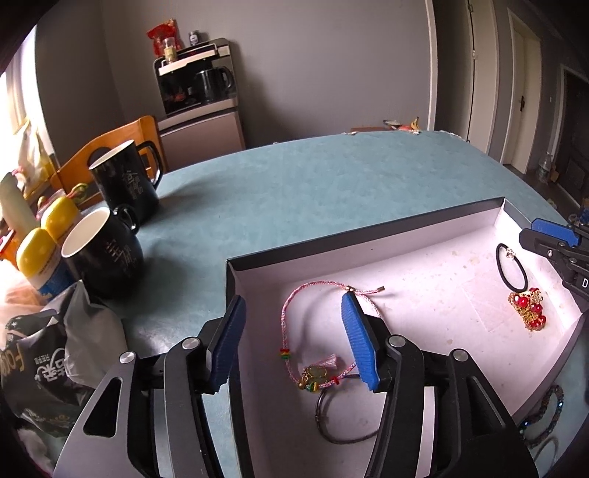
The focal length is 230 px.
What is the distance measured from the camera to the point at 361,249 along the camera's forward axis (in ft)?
0.557

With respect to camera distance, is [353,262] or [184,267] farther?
[184,267]

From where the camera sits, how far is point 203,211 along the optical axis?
0.916ft

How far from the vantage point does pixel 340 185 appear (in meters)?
0.284

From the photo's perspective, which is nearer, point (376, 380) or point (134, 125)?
point (376, 380)

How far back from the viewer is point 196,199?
308 millimetres

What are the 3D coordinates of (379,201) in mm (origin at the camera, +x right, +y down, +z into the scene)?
(100, -49, 250)

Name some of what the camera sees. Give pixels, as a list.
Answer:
- dark snack bag [55,353]
- wooden chair [109,147]
- small charm [509,268]
- pink braided bracelet [291,315]
- dark beaded bracelet [548,407]

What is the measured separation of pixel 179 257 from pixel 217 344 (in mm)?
175

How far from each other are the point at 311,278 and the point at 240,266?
5.7 centimetres

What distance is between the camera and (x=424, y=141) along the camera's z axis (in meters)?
0.393

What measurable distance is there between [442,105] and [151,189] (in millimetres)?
2384

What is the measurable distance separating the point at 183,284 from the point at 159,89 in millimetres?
1231

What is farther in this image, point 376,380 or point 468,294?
point 468,294

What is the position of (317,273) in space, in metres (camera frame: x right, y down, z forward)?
(0.018, 0.023, 0.176)

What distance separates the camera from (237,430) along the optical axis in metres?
0.075

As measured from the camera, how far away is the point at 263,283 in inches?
6.77

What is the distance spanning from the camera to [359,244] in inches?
6.55
